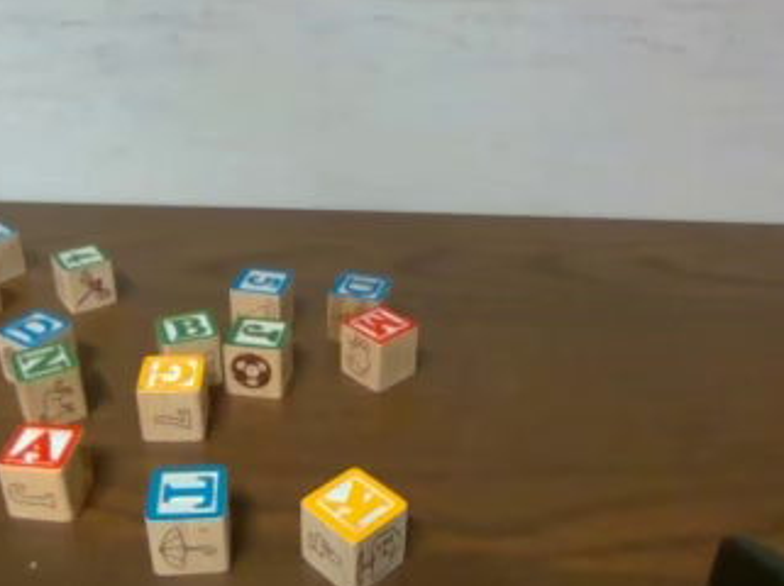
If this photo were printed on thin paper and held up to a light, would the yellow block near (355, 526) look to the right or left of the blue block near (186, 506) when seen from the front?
right
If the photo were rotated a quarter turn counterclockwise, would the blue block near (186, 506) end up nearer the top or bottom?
bottom
